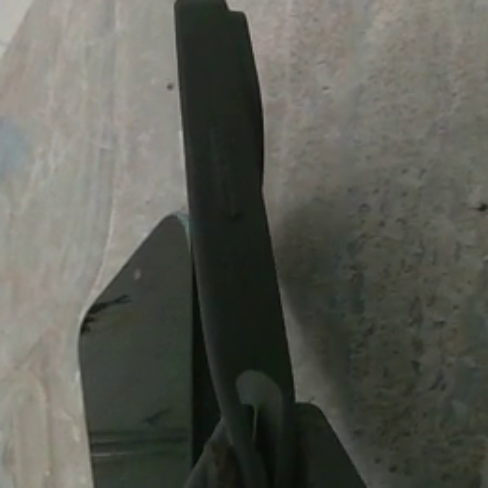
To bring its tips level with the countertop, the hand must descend 0.05 m.
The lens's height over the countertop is 0.11 m.
